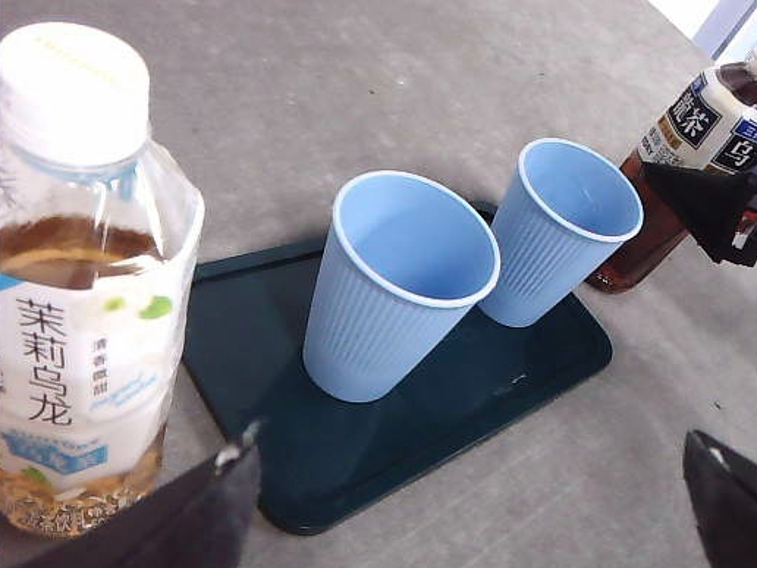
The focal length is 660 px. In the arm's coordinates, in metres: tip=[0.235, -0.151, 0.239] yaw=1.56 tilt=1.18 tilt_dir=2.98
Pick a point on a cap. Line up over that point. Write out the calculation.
Cap: pixel (72, 84)
Going straight down, the gripper lands: below the image
Offset right in the image ≈ -0.096 m
Offset up in the image ≈ 0.067 m
Image right, in the arm's axes = (cos(yaw), sin(yaw)) = (cos(1.56), sin(1.56)) = (0.011, 1.000)
Image up, in the arm's axes = (-sin(yaw), cos(yaw)) = (-1.000, 0.011)
Move = offset right × image right + offset up × image up = -0.096 × (0.011, 1.000) + 0.067 × (-1.000, 0.011) = (-0.068, -0.095) m
Target = tip + move = (0.235, -0.151) + (-0.068, -0.095) = (0.167, -0.246) m
Length of the move = √((-0.068)² + (-0.095)²) = 0.117 m
Lined up before the move (within 0.02 m)? 0.117 ≥ 0.02, so no
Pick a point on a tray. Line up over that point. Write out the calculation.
Tray: pixel (336, 455)
Going straight down, the gripper lands: below the image
Offset right in the image ≈ 0.001 m
Offset up in the image ≈ 0.122 m
Image right, in the arm's axes = (cos(yaw), sin(yaw)) = (cos(1.56), sin(1.56)) = (0.011, 1.000)
Image up, in the arm's axes = (-sin(yaw), cos(yaw)) = (-1.000, 0.011)
Move = offset right × image right + offset up × image up = 0.001 × (0.011, 1.000) + 0.122 × (-1.000, 0.011) = (-0.122, 0.002) m
Target = tip + move = (0.235, -0.151) + (-0.122, 0.002) = (0.113, -0.149) m
Length of the move = √((-0.122)² + 0.002²) = 0.122 m
Lined up before the move (within 0.02 m)? 0.122 ≥ 0.02, so no
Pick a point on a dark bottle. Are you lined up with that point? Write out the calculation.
Dark bottle: pixel (728, 116)
Going straight down, the gripper lands: below the image
Offset right in the image ≈ 0.188 m
Offset up in the image ≈ 0.312 m
Image right, in the arm's axes = (cos(yaw), sin(yaw)) = (cos(1.56), sin(1.56)) = (0.011, 1.000)
Image up, in the arm's axes = (-sin(yaw), cos(yaw)) = (-1.000, 0.011)
Move = offset right × image right + offset up × image up = 0.188 × (0.011, 1.000) + 0.312 × (-1.000, 0.011) = (-0.310, 0.191) m
Target = tip + move = (0.235, -0.151) + (-0.310, 0.191) = (-0.075, 0.040) m
Length of the move = √((-0.310)² + 0.191²) = 0.364 m
Lined up (within 0.02 m)? 0.364 ≥ 0.02, so no
